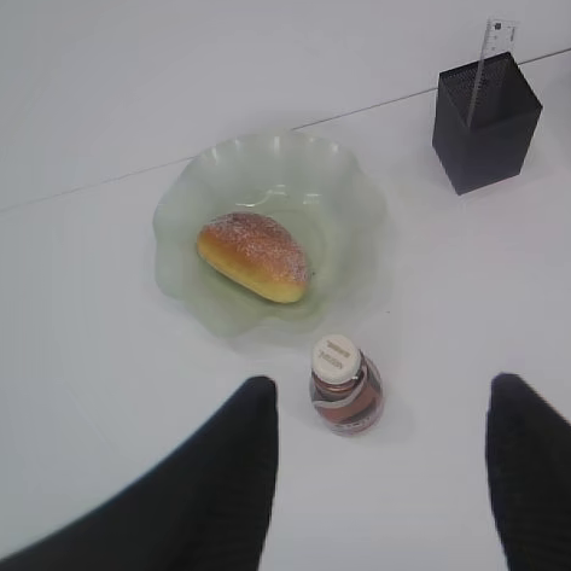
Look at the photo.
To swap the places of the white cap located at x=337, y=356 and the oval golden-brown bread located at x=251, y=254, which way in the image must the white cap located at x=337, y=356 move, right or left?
left

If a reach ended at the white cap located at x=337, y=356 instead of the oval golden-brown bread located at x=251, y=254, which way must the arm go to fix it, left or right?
left

